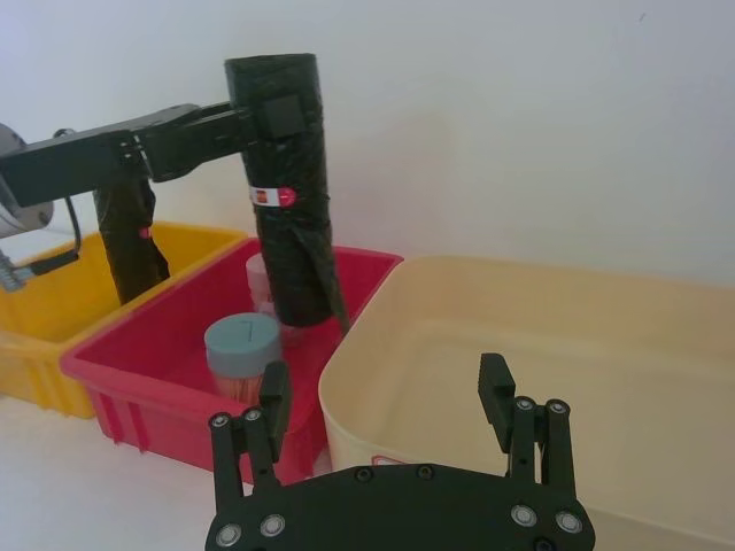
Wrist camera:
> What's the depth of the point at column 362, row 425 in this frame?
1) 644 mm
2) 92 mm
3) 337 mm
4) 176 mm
3)
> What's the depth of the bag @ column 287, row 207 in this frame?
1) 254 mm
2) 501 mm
1)
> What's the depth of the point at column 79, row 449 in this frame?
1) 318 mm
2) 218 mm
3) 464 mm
1)
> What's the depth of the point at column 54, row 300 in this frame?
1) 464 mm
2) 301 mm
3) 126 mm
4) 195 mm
1)
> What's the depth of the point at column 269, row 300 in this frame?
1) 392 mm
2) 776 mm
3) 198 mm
1)
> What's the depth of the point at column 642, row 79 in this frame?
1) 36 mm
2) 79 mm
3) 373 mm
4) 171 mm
3)
